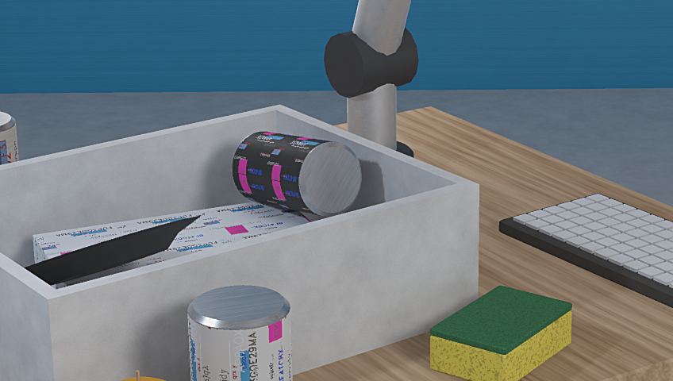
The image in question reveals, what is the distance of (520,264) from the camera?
159.3 cm

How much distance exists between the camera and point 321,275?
4.490 ft

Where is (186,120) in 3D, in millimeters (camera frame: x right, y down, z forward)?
(-397, -185, 4545)

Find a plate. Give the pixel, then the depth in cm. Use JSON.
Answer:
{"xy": [109, 253], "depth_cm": 132.8}

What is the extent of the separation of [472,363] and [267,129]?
400 millimetres

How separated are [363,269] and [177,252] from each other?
177 millimetres

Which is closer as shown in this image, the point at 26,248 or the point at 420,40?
the point at 26,248

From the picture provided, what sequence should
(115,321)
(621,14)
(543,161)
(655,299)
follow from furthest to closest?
(621,14)
(543,161)
(655,299)
(115,321)

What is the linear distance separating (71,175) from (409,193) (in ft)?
1.000

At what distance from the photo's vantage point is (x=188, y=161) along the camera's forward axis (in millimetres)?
1614

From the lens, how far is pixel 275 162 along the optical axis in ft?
4.989

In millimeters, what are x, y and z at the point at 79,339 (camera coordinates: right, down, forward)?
(-186, 108, 1251)

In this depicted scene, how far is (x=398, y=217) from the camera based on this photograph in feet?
4.596

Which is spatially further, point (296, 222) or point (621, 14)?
point (621, 14)

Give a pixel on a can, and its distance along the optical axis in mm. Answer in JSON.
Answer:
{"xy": [297, 173], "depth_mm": 1490}

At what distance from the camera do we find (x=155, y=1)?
4.713m

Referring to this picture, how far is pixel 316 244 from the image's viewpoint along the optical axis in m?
1.357

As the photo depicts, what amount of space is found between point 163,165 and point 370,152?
0.652ft

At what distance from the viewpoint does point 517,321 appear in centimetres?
138.1
